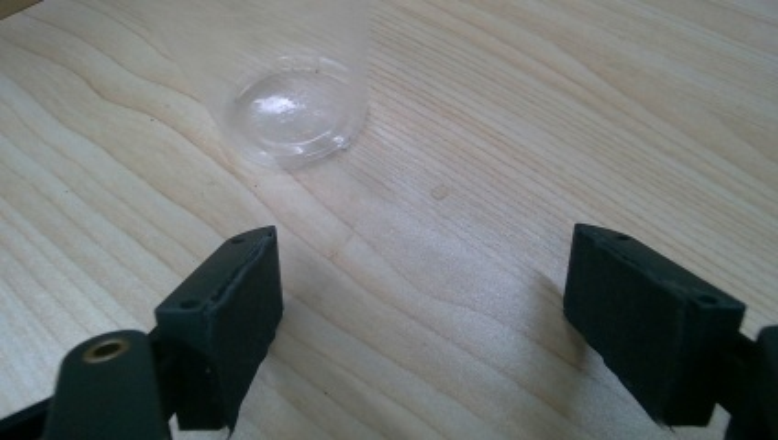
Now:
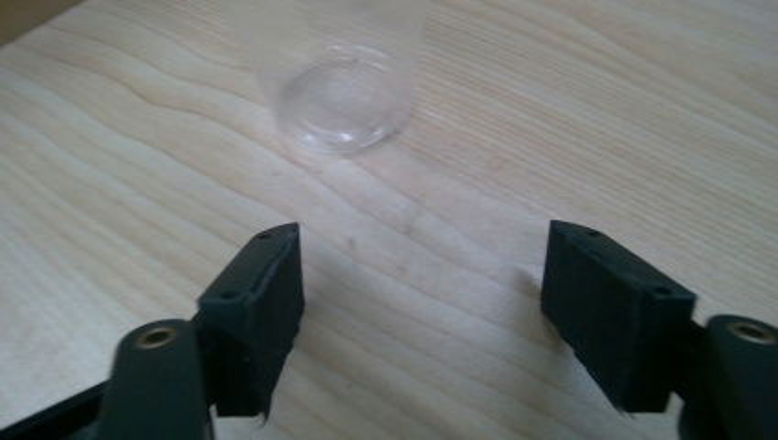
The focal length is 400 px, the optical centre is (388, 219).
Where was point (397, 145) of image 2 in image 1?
[341, 163]
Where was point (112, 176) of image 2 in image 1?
[49, 171]
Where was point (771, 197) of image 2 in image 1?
[733, 254]
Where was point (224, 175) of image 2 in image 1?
[160, 179]
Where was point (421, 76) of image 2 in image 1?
[381, 92]
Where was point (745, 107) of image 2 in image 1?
[722, 153]
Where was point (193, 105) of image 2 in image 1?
[146, 105]
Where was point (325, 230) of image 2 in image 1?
hidden
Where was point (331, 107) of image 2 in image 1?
[281, 118]
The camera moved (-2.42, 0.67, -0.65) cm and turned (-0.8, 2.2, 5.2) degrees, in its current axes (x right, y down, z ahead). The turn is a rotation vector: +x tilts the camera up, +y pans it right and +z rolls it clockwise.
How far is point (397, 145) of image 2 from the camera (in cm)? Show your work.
Match in image 1: (341, 163)
Lens distortion: small
Without the rotation = (341, 163) rotated by (0.8, -2.2, -5.2) degrees = (320, 162)
Parallax in x = 320 − 397 = -77 px
Pixels from centre = 320 − 388 = -68 px
Depth = (focal length × move right − pixels from centre × move ahead) ÷ parallax = (400 × (-2.42) − (-68) × (-0.65)) ÷ (-77) = (-968 − 44.2) ÷ (-77) = -1012.2 ÷ (-77) = 13.1 cm
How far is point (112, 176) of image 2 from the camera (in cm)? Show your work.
Match in image 1: (49, 171)
Lens distortion: small
Without the rotation = (49, 171) rotated by (0.8, -2.2, -5.2) degrees = (18, 196)
Parallax in x = 18 − 112 = -94 px
Pixels from centre = 18 − 388 = -370 px
Depth = (focal length × move right − pixels from centre × move ahead) ÷ parallax = (400 × (-2.42) − (-370) × (-0.65)) ÷ (-94) = (-968 − 240.5) ÷ (-94) = -1208.5 ÷ (-94) = 12.9 cm
